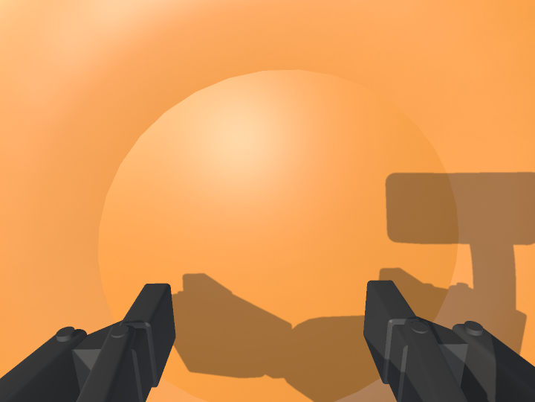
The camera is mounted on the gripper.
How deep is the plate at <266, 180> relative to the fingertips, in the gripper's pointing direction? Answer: 2.5 centimeters.
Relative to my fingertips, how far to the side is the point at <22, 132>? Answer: Left by 8.4 centimeters.
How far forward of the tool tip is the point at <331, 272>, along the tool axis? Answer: 2.5 centimeters.
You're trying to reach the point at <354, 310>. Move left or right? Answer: Right.
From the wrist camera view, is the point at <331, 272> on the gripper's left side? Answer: Nope.
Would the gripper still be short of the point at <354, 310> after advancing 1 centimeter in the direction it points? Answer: Yep.
